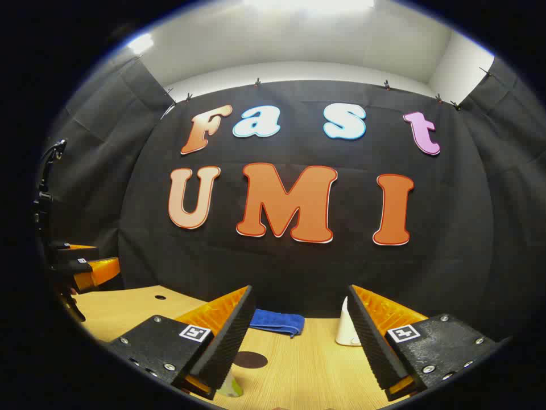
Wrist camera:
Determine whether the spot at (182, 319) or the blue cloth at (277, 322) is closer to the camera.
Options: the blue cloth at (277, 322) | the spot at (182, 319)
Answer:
the spot at (182, 319)
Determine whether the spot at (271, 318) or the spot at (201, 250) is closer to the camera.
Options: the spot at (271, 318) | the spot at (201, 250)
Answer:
the spot at (271, 318)
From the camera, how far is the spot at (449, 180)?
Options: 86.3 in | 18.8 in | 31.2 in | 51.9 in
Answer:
18.8 in
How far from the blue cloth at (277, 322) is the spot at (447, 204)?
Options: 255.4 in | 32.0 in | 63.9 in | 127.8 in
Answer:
32.0 in
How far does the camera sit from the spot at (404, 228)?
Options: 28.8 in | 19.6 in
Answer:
19.6 in
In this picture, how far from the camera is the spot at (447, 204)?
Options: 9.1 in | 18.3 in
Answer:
18.3 in
